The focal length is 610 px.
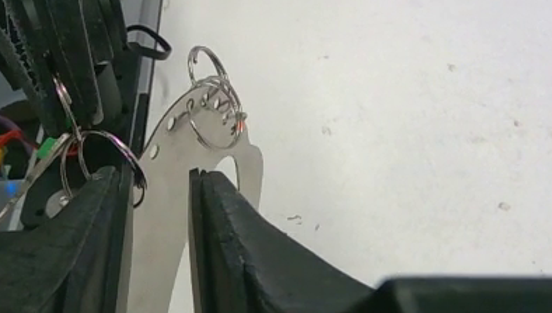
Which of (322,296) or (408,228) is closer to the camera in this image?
(322,296)

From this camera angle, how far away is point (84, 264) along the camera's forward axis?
8.8 cm

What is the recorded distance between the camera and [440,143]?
453mm

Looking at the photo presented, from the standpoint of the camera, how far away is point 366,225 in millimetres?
408

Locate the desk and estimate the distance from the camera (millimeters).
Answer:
(496, 82), 494 millimeters

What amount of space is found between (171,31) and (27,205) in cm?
22.7

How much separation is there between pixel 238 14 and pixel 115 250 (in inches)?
18.66

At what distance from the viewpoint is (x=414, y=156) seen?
447mm

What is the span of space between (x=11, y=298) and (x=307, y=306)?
1.35 inches

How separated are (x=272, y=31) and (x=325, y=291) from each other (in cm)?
49.3

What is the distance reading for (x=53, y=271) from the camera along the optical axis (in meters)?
0.081

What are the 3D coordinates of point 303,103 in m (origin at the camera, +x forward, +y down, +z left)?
(0.488, -0.042, -0.020)

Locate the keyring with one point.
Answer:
[116, 142]

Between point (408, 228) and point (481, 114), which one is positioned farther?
point (481, 114)

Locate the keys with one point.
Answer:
(28, 180)

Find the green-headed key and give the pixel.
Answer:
[45,148]

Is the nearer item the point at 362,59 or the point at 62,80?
the point at 62,80

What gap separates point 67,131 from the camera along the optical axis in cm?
13.9

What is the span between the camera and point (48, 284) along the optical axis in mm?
76

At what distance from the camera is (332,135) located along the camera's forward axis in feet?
1.517

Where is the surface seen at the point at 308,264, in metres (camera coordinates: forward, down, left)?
(0.091, 0.015, -0.004)
